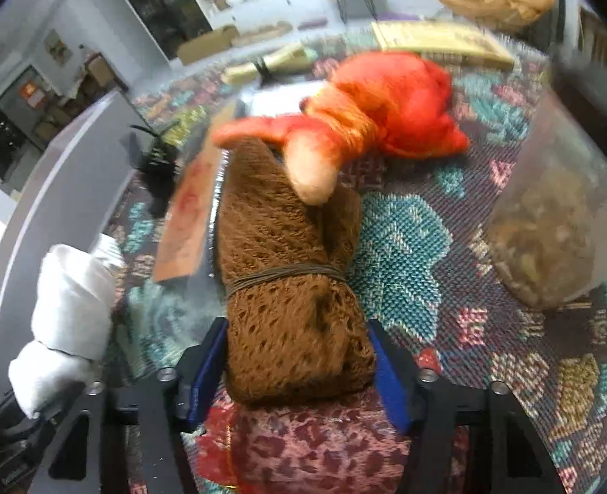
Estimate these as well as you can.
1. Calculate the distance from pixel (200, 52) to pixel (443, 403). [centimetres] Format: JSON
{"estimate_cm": 309.2}
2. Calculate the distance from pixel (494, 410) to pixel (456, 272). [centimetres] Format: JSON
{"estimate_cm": 11.2}
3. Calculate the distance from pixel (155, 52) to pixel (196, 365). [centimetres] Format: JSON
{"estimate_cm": 399.6}
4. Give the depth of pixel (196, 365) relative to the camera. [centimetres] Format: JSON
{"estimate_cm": 8.0}
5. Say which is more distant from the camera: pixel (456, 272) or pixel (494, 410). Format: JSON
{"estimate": "pixel (456, 272)"}
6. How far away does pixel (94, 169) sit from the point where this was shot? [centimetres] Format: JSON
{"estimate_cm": 23.0}
